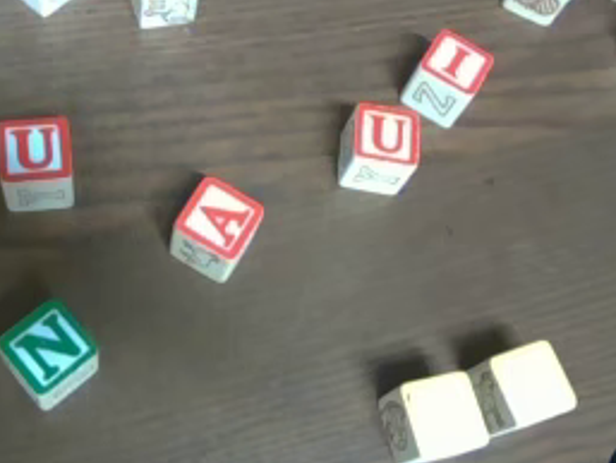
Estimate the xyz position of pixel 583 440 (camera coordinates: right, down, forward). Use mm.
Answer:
(121, 92, 364)

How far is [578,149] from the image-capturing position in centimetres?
42.9

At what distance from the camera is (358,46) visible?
42.2cm

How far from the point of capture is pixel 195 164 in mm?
371

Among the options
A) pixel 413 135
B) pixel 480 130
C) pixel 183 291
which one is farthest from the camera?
pixel 480 130

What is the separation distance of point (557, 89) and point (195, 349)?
9.73 inches

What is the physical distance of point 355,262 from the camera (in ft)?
1.217

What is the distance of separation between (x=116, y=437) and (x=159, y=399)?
0.024 meters

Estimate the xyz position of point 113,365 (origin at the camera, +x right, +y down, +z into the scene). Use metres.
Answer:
(-0.083, 0.057, 0.324)

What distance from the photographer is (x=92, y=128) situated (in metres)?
0.365

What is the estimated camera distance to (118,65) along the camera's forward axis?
38.3 centimetres

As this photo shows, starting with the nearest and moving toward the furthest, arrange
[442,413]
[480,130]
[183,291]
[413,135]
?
[442,413]
[183,291]
[413,135]
[480,130]

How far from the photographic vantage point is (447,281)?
1.241 feet

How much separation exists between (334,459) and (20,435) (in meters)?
0.130

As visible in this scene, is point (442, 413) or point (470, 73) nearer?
point (442, 413)

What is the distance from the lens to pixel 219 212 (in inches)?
12.99

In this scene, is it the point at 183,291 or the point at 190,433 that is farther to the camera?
the point at 183,291

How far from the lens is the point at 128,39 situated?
1.279ft

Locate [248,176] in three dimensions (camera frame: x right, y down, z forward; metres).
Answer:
(-0.030, -0.027, 0.375)

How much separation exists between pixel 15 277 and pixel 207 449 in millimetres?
111

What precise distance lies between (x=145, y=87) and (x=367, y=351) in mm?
167

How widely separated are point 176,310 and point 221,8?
170 mm
